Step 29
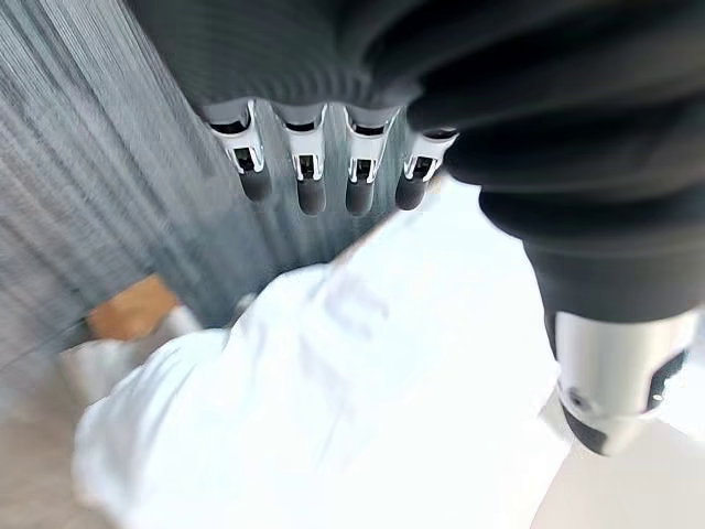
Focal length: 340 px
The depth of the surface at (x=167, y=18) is 2.4 inches.
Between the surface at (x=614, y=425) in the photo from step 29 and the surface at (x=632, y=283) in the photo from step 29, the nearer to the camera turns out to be the surface at (x=632, y=283) in the photo from step 29.
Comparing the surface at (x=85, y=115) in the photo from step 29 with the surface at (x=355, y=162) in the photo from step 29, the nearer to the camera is the surface at (x=355, y=162) in the photo from step 29.
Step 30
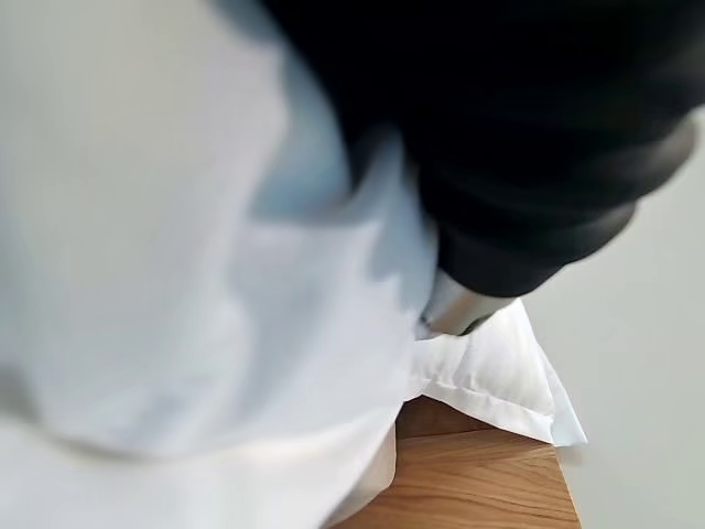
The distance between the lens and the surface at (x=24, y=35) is 3.9 inches.
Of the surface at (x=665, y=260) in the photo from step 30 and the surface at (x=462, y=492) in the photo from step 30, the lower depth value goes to the surface at (x=462, y=492) in the photo from step 30.
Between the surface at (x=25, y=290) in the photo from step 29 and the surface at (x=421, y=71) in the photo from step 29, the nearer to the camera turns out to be the surface at (x=421, y=71) in the photo from step 29.
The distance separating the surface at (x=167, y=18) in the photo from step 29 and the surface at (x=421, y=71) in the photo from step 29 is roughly 1.8 inches.
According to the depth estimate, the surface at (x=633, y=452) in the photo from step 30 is 15.8 inches from the camera.
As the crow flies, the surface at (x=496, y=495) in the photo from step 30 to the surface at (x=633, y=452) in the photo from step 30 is 6.7 inches.
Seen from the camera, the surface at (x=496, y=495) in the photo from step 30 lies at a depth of 16.0 inches.
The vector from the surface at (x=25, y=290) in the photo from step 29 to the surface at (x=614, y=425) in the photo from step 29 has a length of 32.3 inches.
